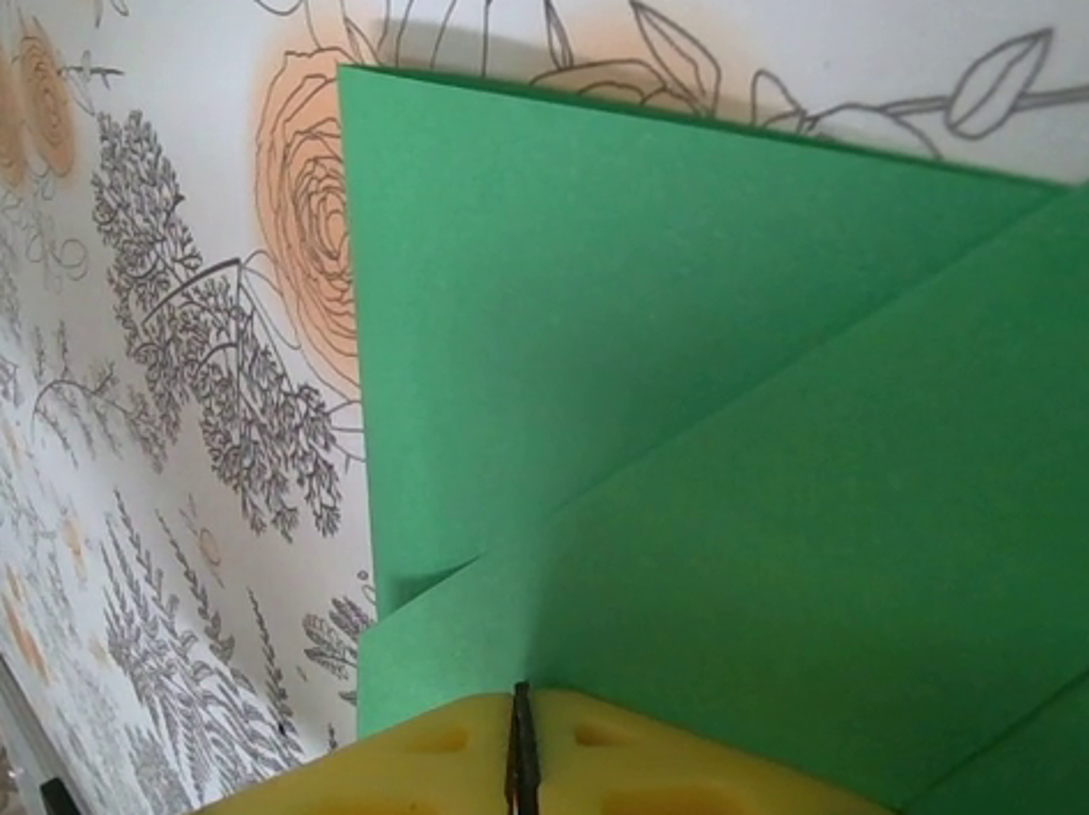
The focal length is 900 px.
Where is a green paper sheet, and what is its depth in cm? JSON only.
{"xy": [866, 567], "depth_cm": 6.1}
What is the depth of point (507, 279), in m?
0.080
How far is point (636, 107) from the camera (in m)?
0.065
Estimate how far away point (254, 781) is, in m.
0.192
